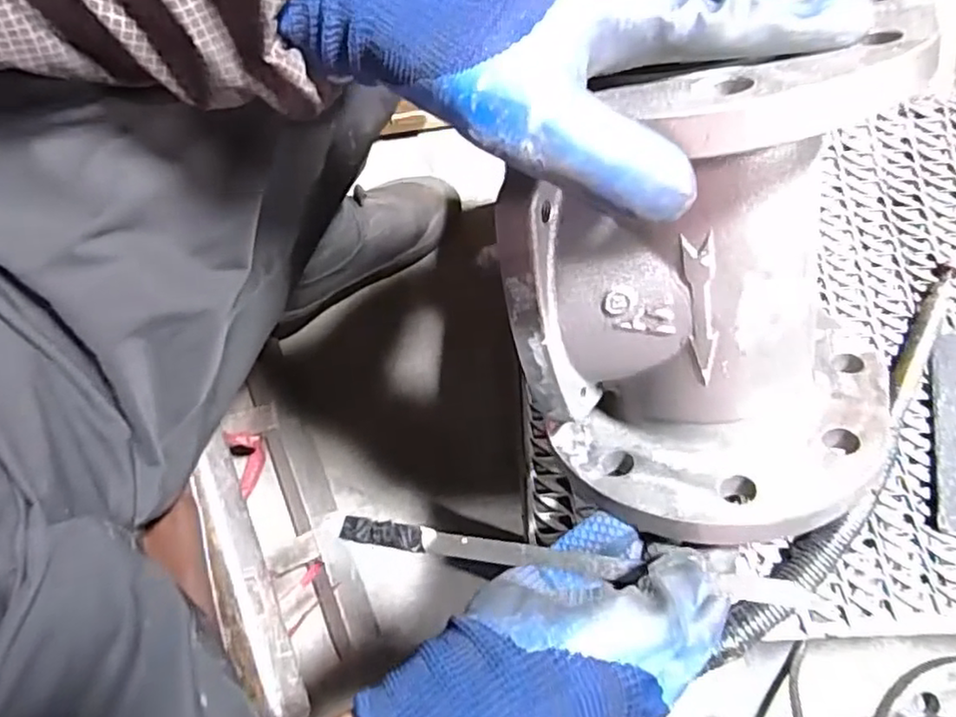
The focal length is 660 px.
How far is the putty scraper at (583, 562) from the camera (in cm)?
34.6
